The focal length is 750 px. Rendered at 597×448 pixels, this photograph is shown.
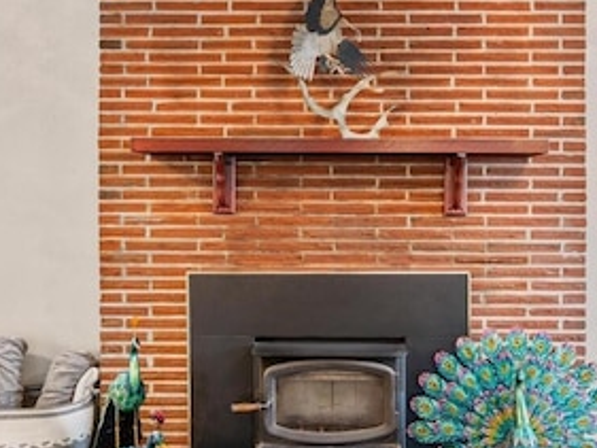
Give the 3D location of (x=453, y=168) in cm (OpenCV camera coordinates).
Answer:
(65, -23, 306)

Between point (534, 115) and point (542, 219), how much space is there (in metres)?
0.44

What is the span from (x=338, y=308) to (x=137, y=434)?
924mm

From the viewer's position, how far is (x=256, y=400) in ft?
9.60

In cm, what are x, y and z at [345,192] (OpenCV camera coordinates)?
(20, -14, 315)

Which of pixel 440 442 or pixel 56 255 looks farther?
pixel 56 255

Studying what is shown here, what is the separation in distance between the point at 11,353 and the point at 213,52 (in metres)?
1.52

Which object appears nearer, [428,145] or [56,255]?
[428,145]

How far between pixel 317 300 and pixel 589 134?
1377 millimetres

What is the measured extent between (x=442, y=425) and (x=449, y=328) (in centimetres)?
48

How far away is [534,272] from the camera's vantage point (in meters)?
3.12

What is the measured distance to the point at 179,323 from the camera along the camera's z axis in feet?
10.6

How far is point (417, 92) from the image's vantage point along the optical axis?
123 inches

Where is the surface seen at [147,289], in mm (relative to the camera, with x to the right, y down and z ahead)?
(-627, 274, 3239)

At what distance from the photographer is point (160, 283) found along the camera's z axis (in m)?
3.23

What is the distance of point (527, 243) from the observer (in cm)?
312

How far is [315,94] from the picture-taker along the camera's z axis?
3.16 metres

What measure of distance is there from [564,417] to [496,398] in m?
0.25

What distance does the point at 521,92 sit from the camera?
10.1 ft

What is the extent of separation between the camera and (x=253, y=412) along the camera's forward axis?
10.1 feet
